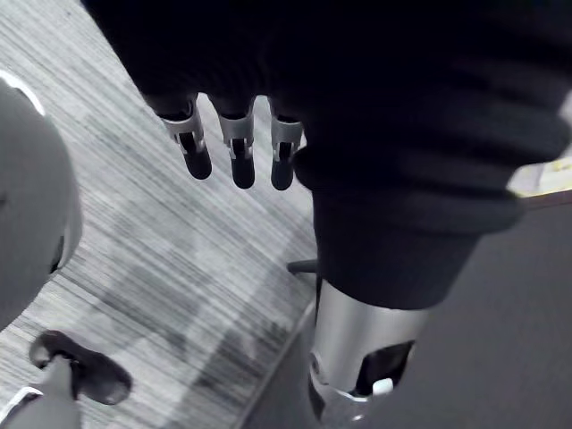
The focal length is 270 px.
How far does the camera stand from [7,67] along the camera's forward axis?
495 mm

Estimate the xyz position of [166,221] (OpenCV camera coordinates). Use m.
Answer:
(-0.277, -0.004, 0.590)

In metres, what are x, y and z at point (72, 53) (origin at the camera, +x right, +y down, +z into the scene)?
(-0.444, -0.341, 0.540)

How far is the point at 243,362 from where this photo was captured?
635mm

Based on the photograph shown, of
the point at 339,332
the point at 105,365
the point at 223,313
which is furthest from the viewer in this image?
the point at 223,313

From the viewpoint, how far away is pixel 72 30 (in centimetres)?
54.1

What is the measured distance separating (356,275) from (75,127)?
67.8 cm

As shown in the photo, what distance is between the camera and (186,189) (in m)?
0.610

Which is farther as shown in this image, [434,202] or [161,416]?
[161,416]

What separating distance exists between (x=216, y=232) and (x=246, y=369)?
328mm

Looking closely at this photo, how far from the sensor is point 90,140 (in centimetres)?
54.4

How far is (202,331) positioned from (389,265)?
0.630 meters

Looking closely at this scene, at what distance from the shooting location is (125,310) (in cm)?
54.8

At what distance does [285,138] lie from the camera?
0.486 feet

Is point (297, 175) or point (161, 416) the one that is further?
point (161, 416)

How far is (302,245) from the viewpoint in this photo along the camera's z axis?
2.349ft

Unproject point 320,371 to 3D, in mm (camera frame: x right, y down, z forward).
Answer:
(9, 52, 96)

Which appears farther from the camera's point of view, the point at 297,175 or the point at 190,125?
the point at 190,125

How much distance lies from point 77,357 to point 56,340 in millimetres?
49

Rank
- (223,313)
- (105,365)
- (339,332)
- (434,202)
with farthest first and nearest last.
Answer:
(223,313), (105,365), (339,332), (434,202)

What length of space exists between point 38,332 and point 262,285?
42.9cm

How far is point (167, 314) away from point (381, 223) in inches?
24.67

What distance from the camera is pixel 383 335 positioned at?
73 millimetres
